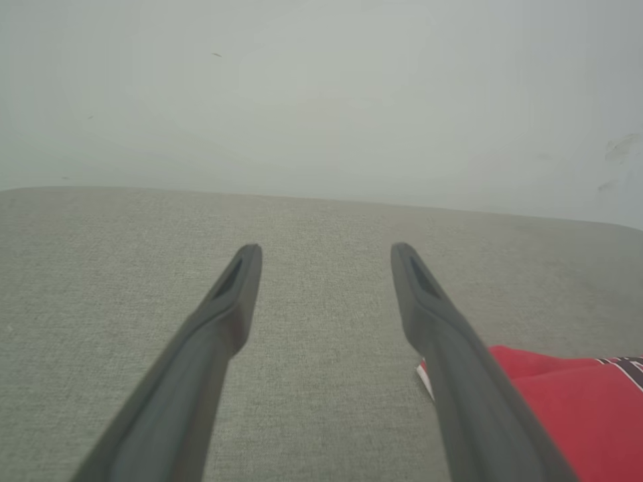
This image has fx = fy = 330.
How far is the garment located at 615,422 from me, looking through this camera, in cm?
18.6
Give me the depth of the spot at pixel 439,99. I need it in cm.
57.8
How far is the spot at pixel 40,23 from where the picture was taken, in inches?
18.3
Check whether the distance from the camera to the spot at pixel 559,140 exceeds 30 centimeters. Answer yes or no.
yes
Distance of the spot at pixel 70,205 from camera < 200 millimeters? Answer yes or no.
no
